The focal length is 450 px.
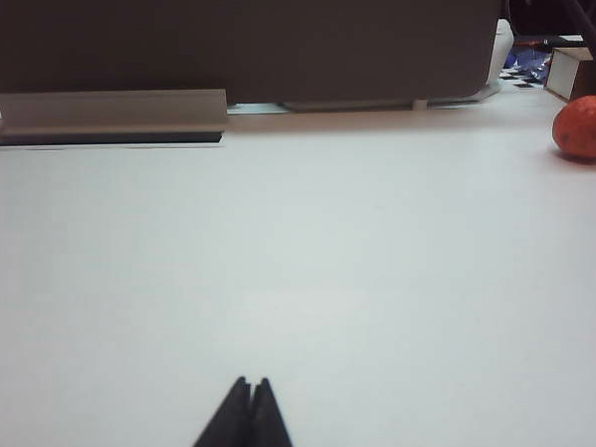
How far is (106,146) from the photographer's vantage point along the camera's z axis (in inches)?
26.29

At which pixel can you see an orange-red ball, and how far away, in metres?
(583, 128), 0.547 metres

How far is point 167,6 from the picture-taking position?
2.254 feet

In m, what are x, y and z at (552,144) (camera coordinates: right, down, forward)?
(0.352, -0.109, 0.630)

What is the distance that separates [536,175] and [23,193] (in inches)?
23.97

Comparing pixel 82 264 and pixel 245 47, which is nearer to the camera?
pixel 82 264

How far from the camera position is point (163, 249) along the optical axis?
1.385ft

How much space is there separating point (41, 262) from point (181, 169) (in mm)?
222

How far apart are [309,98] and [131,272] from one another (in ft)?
1.58

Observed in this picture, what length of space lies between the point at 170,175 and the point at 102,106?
0.27 meters

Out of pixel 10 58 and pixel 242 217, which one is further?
pixel 10 58

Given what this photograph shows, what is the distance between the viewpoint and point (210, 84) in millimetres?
754

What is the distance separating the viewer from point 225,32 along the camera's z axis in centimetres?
70.7

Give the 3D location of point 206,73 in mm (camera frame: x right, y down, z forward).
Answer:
(-150, -247, 743)

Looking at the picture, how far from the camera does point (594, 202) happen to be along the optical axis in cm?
48.0

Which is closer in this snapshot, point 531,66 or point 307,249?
point 307,249

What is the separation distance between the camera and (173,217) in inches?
18.66

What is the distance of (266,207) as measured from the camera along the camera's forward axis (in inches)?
19.23
